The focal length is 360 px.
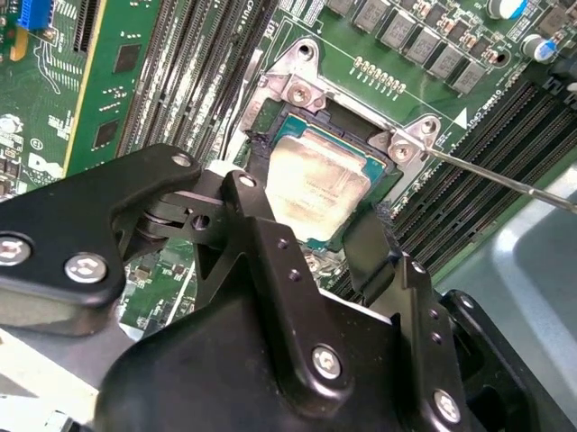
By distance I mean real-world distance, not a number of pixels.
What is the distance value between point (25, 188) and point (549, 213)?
236 mm

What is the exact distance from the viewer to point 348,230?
0.161 m

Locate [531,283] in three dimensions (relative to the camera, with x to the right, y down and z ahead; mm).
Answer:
(100, 29, 145)

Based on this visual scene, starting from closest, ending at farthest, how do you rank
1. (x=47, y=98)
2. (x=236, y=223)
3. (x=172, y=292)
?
(x=236, y=223)
(x=47, y=98)
(x=172, y=292)

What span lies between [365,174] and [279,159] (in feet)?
0.118

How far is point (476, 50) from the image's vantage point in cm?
12.3

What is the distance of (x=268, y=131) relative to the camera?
5.58 inches

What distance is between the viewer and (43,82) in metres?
0.136

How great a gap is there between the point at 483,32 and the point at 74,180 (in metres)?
0.133

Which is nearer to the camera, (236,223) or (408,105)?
(236,223)

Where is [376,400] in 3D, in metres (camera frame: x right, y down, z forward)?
(0.017, 0.036, 0.069)

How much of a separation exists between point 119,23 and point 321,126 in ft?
0.244

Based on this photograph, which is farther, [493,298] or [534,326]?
[493,298]

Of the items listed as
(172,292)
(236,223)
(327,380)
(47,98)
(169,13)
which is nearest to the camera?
(327,380)

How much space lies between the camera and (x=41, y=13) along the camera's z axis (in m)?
0.118

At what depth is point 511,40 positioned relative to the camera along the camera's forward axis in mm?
122

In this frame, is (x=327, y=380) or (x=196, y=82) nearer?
(x=327, y=380)

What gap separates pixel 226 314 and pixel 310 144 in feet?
0.286

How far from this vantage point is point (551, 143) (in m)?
0.140

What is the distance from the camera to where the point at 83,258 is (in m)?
0.062

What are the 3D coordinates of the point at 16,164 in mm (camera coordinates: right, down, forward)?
(-120, -22, 157)

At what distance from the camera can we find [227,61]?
5.02 inches
